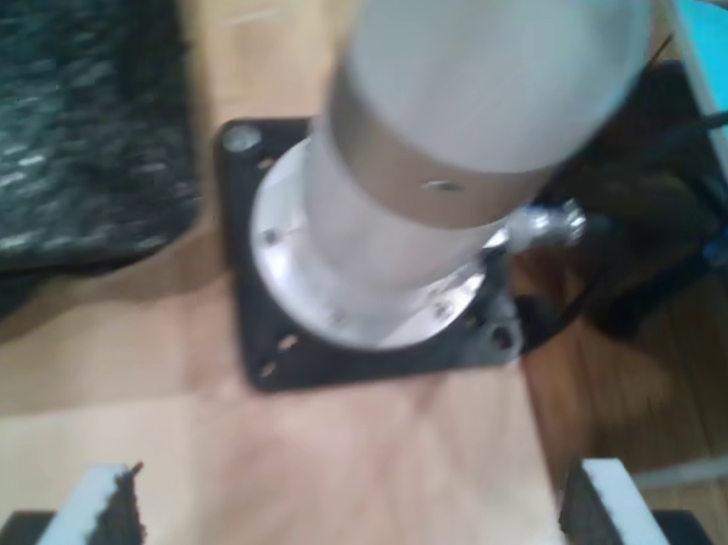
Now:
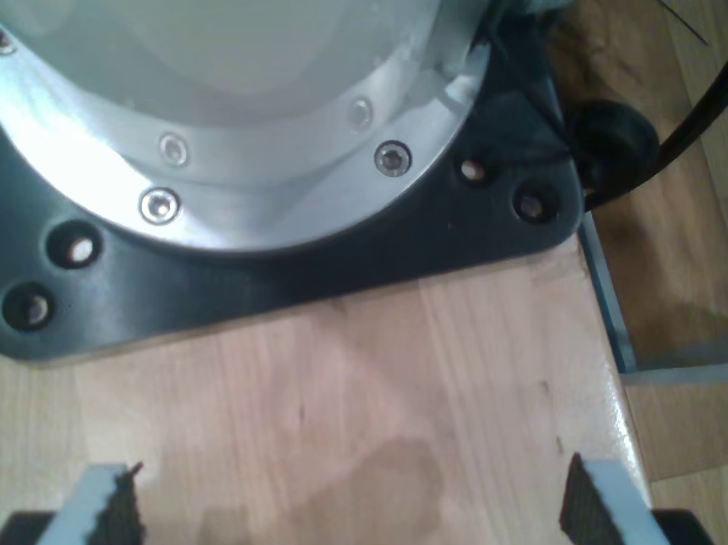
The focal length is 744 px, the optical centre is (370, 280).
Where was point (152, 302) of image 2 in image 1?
[321, 369]
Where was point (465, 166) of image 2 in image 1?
[471, 318]
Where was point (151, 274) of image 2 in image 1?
[330, 354]
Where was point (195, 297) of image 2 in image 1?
[342, 369]
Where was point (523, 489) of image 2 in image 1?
[491, 478]
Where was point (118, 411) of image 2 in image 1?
[300, 421]
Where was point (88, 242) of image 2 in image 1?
[294, 338]
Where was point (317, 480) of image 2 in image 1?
[394, 465]
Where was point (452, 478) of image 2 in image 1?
[457, 470]
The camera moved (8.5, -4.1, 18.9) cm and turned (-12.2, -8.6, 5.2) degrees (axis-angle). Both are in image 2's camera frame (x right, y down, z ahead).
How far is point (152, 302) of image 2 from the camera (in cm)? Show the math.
In image 1: (321, 369)
Lens distortion: small
Corrected for the turn = (321, 369) rotated by (12.2, 8.6, -5.2) degrees = (434, 209)
Parallax in x = 434 - 152 = 282 px
Pixels from centre = 434 - 370 = 64 px
Depth = (focal length × move right - pixels from centre × move ahead) / parallax = (744 × 8.5 - 64 × 18.9) / 282 = (6324 - 1209.6) / 282 = 5114.4 / 282 = 18.1 cm
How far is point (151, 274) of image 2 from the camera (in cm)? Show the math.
In image 1: (330, 354)
Lens distortion: small
Corrected for the turn = (330, 354) rotated by (12.2, 8.6, -5.2) degrees = (442, 193)
Parallax in x = 442 - 151 = 291 px
Pixels from centre = 442 - 370 = 72 px
Depth = (focal length × move right - pixels from centre × move ahead) / parallax = (744 × 8.5 - 72 × 18.9) / 291 = (6324 - 1360.8) / 291 = 4963.2 / 291 = 17.1 cm
